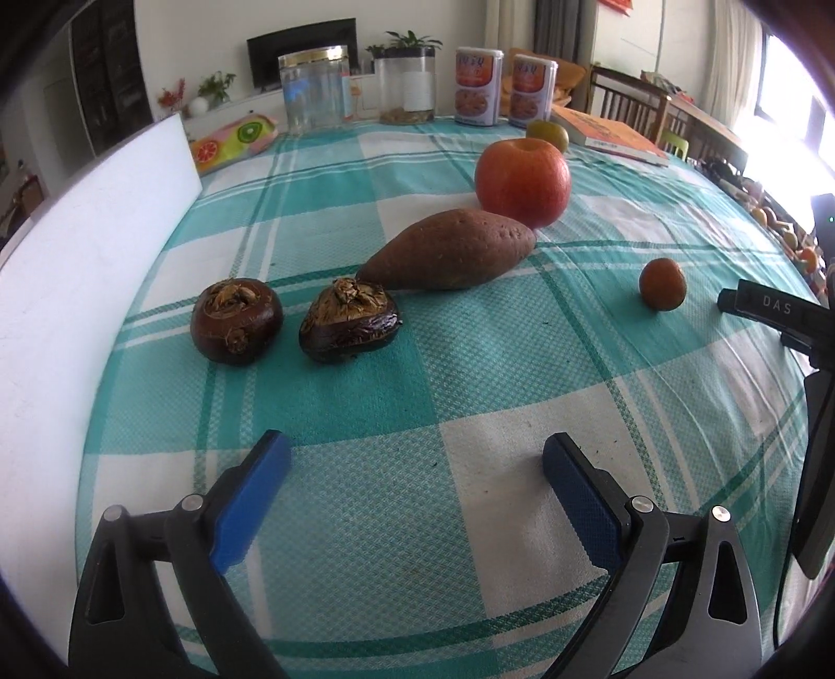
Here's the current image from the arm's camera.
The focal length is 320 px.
How wide should I open the fingers to get around the sweet potato? Spell it out. Thirty-seven millimetres
From where the camera stands, is the orange book or the red apple closer? The red apple
